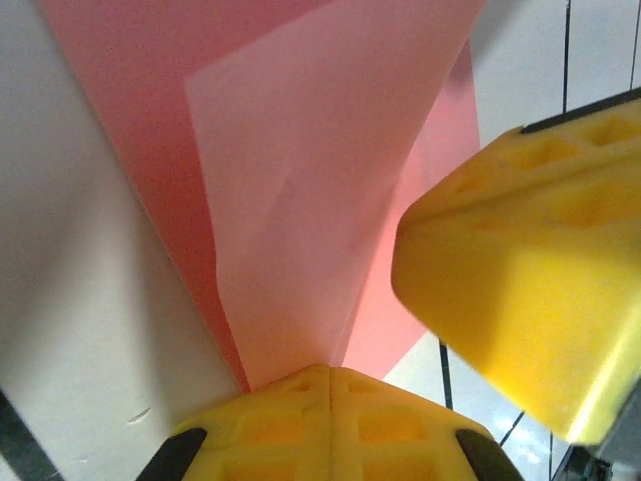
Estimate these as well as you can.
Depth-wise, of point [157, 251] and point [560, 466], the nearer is point [157, 251].
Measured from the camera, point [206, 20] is 62 millimetres away.
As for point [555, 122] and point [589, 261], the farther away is point [555, 122].
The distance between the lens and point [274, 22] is 70 millimetres.
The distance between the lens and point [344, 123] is 85 millimetres.
